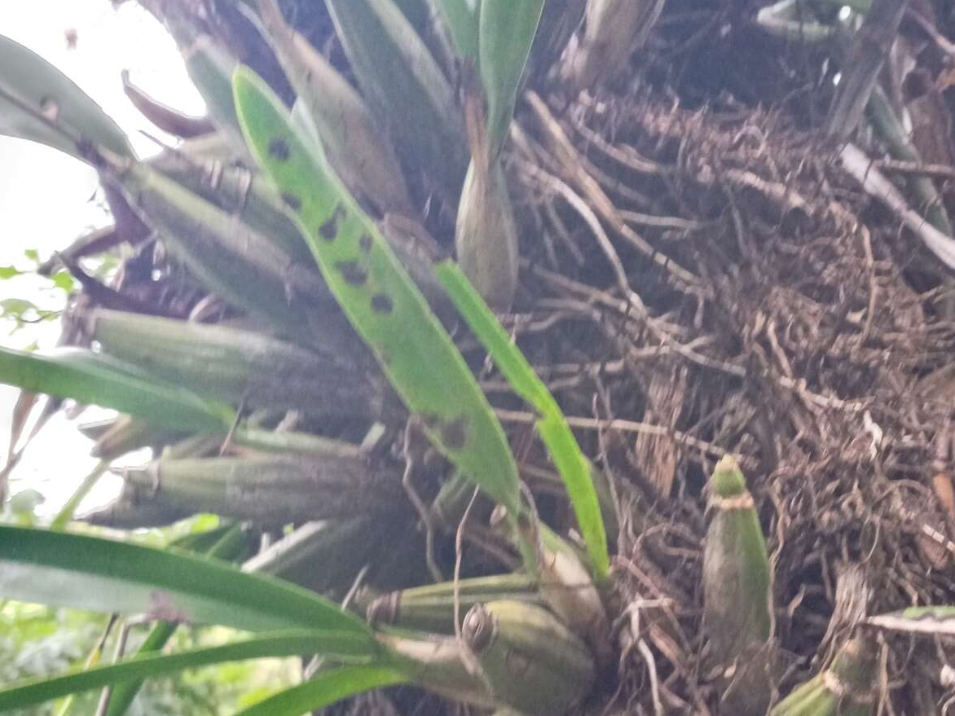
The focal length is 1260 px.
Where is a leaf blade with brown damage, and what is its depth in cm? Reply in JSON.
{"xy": [382, 300], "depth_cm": 46.6}
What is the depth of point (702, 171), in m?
0.64
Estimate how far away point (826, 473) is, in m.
0.56
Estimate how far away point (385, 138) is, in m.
0.61
